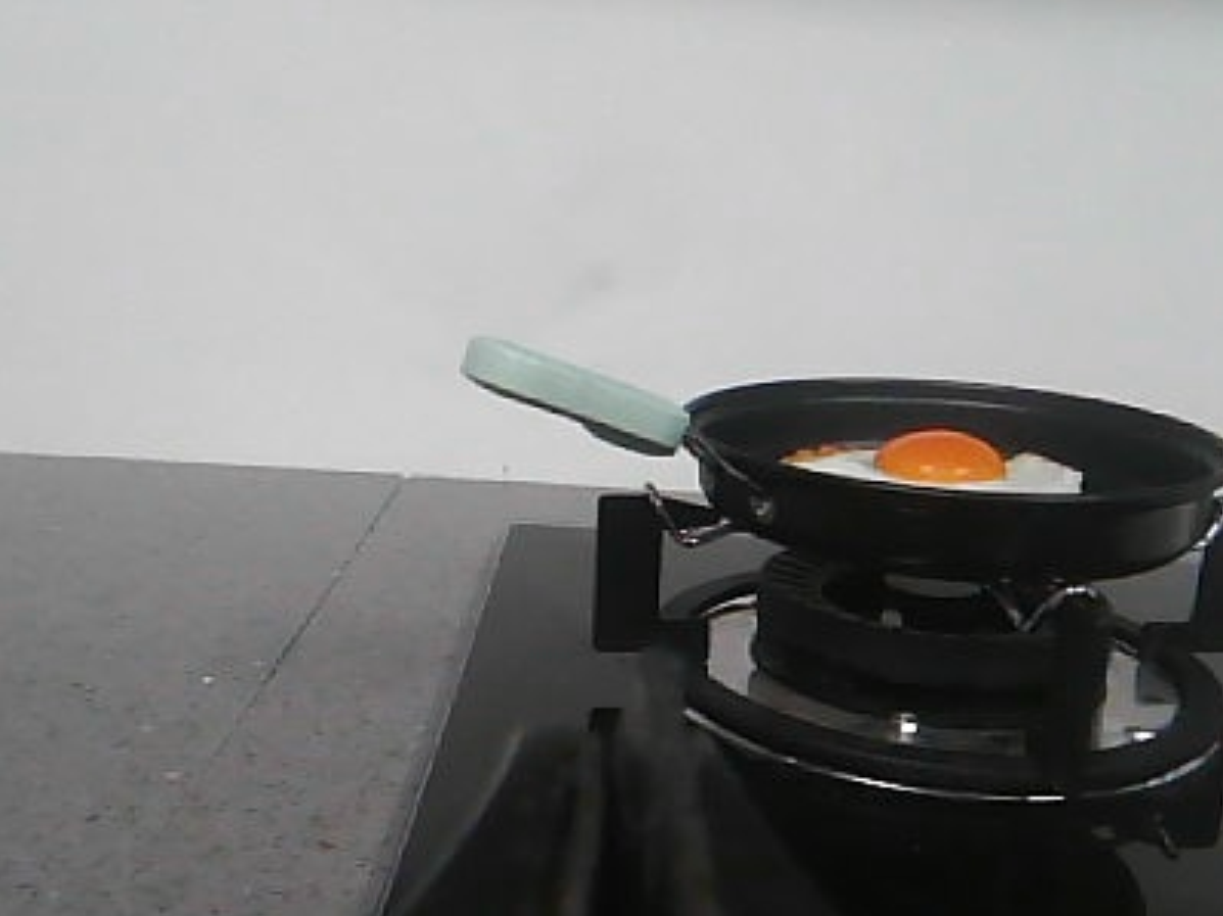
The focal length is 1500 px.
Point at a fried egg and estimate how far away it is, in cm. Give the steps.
Location: (939, 461)
Endpoints: (805, 450), (1071, 468)
Size in pixels = √((1071 − 805)² + (468 − 450)²) = 267 px
Physical size ≈ 8.5 cm
Depth = focal length × physical size ÷ size in pixels = 1500 × 8.5 ÷ 267 = 47.8 cm
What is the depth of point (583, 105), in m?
0.704
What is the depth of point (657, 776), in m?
0.114
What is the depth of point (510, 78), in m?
0.701
